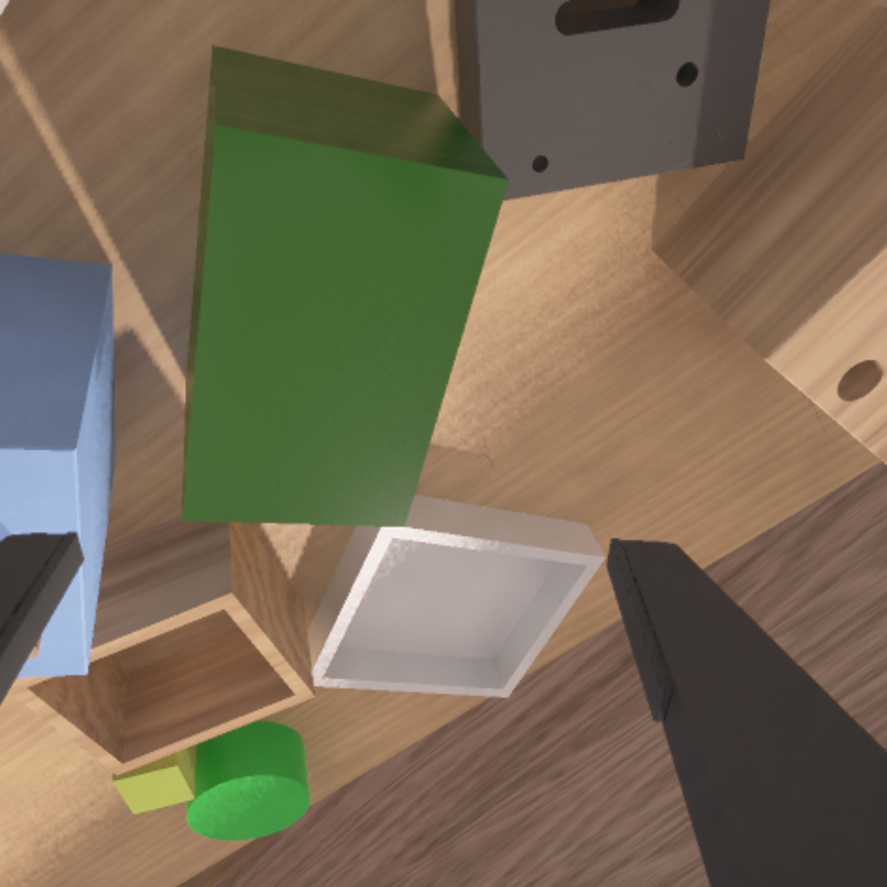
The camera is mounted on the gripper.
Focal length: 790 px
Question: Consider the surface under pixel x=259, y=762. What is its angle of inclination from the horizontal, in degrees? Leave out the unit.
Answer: 90

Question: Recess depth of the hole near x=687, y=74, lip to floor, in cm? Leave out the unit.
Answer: 0.6

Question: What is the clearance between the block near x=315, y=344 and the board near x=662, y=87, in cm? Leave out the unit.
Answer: 0.6

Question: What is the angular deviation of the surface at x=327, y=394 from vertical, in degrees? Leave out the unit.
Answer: 90

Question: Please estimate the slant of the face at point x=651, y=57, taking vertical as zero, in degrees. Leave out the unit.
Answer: 90

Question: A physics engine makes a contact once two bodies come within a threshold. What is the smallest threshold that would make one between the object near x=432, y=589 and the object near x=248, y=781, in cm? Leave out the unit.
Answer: 5.0

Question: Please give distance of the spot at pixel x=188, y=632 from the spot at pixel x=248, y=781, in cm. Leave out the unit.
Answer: 7.6

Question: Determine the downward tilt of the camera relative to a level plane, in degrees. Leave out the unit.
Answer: 50

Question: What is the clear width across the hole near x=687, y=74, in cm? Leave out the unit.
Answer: 0.6

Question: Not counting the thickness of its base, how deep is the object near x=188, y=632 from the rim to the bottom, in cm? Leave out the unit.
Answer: 3.8

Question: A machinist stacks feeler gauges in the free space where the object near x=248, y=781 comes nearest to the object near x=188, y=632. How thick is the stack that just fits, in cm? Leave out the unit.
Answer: 5.4

